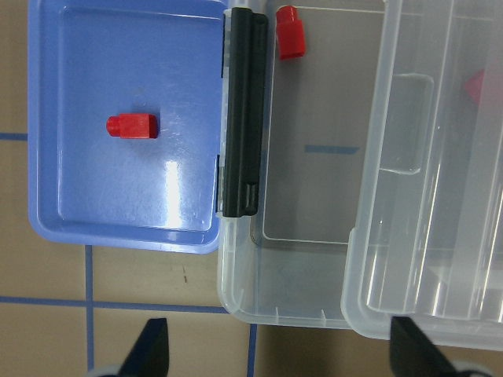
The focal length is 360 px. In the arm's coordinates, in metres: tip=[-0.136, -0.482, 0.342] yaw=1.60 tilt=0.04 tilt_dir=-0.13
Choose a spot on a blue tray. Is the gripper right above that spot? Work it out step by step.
Blue tray: at (107, 58)
Going straight down, the gripper lands at: (264, 196)
Offset right in the picture ≈ -0.206 m
Offset up in the picture ≈ 0.184 m
Picture right, in the arm's axes = (cos(yaw), sin(yaw)) = (cos(1.60), sin(1.60)) = (-0.029, 1.000)
Picture up, in the arm's axes = (-sin(yaw), cos(yaw)) = (-1.000, -0.029)
Move = offset right · picture right + offset up · picture up = -0.206 · (-0.029, 1.000) + 0.184 · (-1.000, -0.029) = (-0.178, -0.211) m
New position = tip + move = (-0.136, -0.482) + (-0.178, -0.211) = (-0.314, -0.693) m
Length of the move = √((-0.178)² + (-0.211)²) = 0.276 m
Lined up (within 0.02 m)? 0.276 ≥ 0.02, so no
